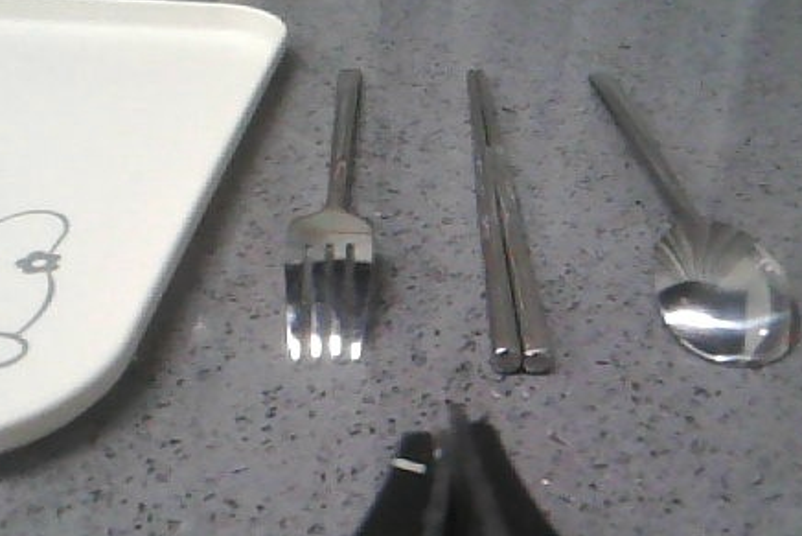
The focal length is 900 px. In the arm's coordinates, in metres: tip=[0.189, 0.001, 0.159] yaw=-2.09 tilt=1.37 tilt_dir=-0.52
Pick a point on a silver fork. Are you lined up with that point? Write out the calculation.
Silver fork: pixel (333, 225)
Where the gripper would land if lowered vertically: below the image
Offset right in the image ~ -0.031 m
Offset up in the image ~ 0.129 m
Image right, in the arm's axes = (cos(yaw), sin(yaw)) = (cos(-2.09), sin(-2.09)) = (-0.496, -0.868)
Image up, in the arm's axes = (-sin(yaw), cos(yaw)) = (0.868, -0.496)
Move = offset right * image right + offset up * image up = -0.031 * (-0.496, -0.868) + 0.129 * (0.868, -0.496) = (0.127, -0.037) m
Goal = tip + move = (0.189, 0.001) + (0.127, -0.037) = (0.316, -0.036) m
Distance to move = sqrt(0.127**2 + (-0.037)**2) = 0.132 m
Lined up (within 0.02 m)? 0.132 >= 0.02, so no
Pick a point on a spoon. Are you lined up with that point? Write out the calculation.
Spoon: pixel (703, 264)
Where the gripper would land if lowered vertically: below the image
Offset right in the image ~ 0.072 m
Offset up in the image ~ 0.136 m
Image right, in the arm's axes = (cos(yaw), sin(yaw)) = (cos(-2.09), sin(-2.09)) = (-0.496, -0.868)
Image up, in the arm's axes = (-sin(yaw), cos(yaw)) = (0.868, -0.496)
Move = offset right * image right + offset up * image up = 0.072 * (-0.496, -0.868) + 0.136 * (0.868, -0.496) = (0.082, -0.130) m
Goal = tip + move = (0.189, 0.001) + (0.082, -0.130) = (0.271, -0.129) m
Distance to move = sqrt(0.082**2 + (-0.130)**2) = 0.154 m
Lined up (within 0.02 m)? 0.154 >= 0.02, so no
